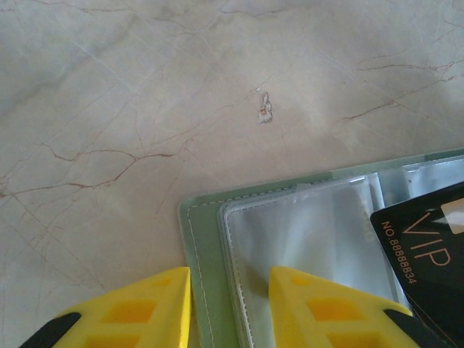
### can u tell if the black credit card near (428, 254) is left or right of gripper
right

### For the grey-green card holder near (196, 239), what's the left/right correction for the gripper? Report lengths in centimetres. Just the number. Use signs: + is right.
-1.2

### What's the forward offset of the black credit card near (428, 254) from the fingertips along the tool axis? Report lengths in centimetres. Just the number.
0.6

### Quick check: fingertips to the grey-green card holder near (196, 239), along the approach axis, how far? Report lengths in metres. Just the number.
0.010

